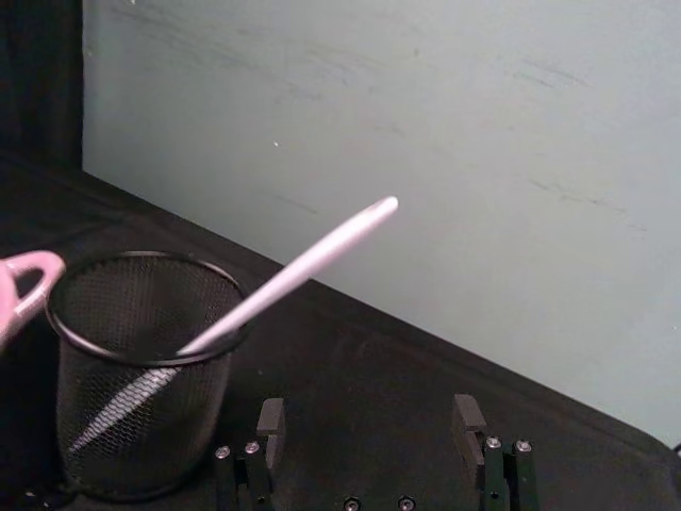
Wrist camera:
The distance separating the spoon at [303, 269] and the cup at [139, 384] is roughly 3.3in.
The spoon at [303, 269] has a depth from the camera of 7.4in.
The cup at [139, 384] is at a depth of 6.8in.
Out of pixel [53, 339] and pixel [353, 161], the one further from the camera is pixel [353, 161].
